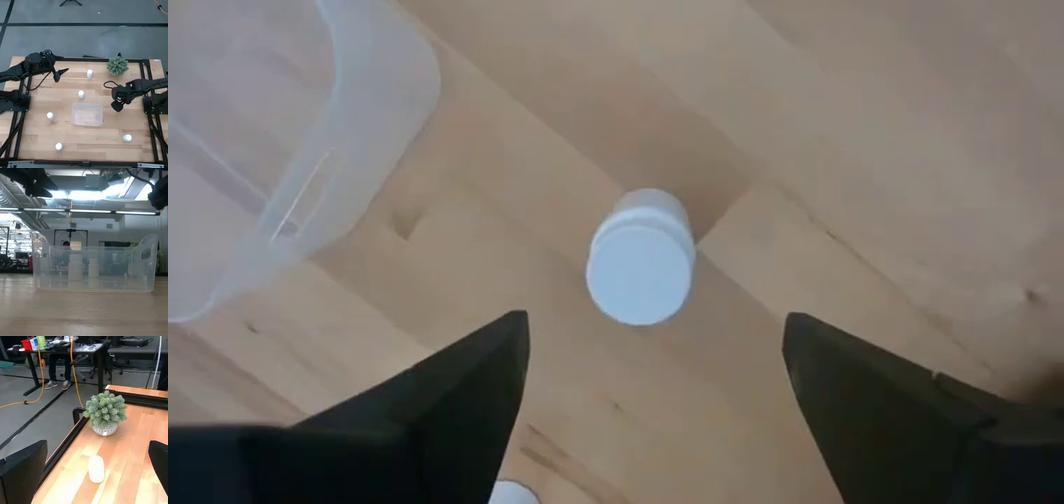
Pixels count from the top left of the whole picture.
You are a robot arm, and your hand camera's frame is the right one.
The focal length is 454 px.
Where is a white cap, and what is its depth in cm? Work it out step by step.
Position in the image: (641, 261)
Endpoints: (592, 247), (693, 266)
Apparent size = sqrt((693 - 592)^2 + (266 - 247)^2) = 103 px
True size ≈ 3.5 cm
Distance = focal length * true size / apparent size = 454 * 3.5 / 103 = 15.4 cm
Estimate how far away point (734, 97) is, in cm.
20.5
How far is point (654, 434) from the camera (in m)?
0.26
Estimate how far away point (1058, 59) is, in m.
0.18
